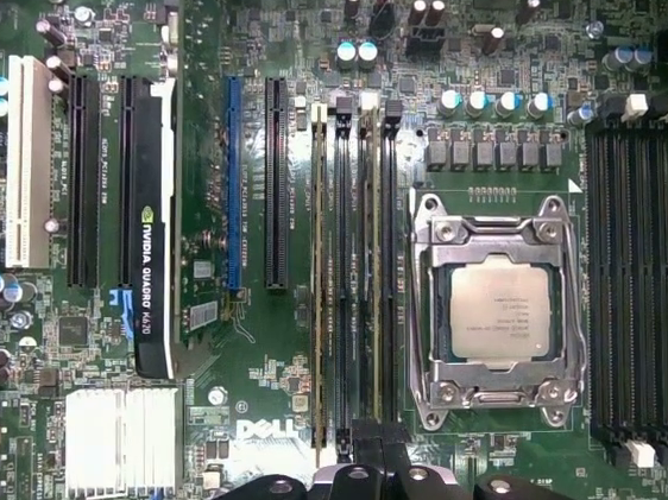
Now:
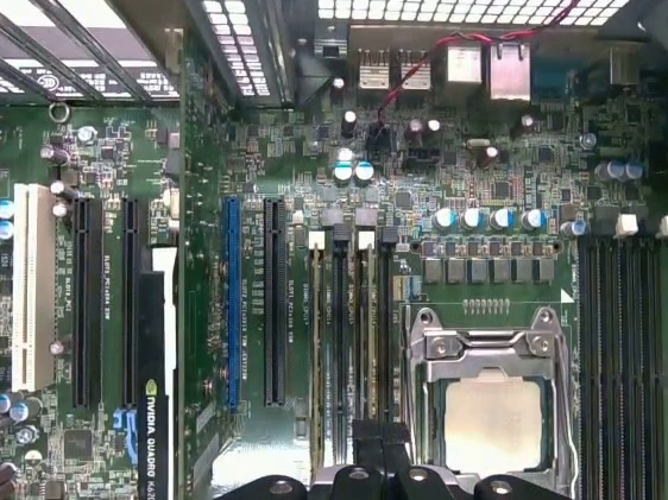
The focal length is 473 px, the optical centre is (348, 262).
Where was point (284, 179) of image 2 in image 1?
[286, 64]
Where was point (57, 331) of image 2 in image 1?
[53, 215]
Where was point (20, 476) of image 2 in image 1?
[14, 363]
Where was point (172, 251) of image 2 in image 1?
[171, 82]
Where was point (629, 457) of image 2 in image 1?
[639, 350]
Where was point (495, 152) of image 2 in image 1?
[500, 34]
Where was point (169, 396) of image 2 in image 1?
[165, 223]
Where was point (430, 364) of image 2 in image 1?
[436, 248]
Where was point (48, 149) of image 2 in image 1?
[44, 23]
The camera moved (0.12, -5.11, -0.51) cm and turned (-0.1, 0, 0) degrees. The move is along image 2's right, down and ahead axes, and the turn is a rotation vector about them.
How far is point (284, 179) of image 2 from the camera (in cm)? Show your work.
Match in image 1: (286, 64)
Lens distortion: small
Without the rotation = (286, 64) rotated by (0.1, 0, 0) degrees = (286, 63)
Disparity in y = 63 - 179 = -116 px
Pixels from centre = 63 - 262 = -199 px
Depth = (focal length * move down - pixels from centre * move ahead) / disparity = (473 * (-5.11) - (-199) * (-0.51)) / (-116) = (-2417.03 - 101.49) / (-116) = -2518.52 / (-116) = 21.7 cm
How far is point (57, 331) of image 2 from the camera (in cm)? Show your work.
Match in image 1: (53, 215)
Lens distortion: small
Without the rotation = (53, 215) rotated by (0.1, 0, 0) degrees = (53, 214)
Disparity in y = 214 - 331 = -117 px
Pixels from centre = 214 - 262 = -48 px
Depth = (focal length * move down - pixels from centre * move ahead) / disparity = (473 * (-5.11) - (-48) * (-0.51)) / (-117) = (-2417.03 - 24.48) / (-117) = -2441.51 / (-117) = 20.9 cm
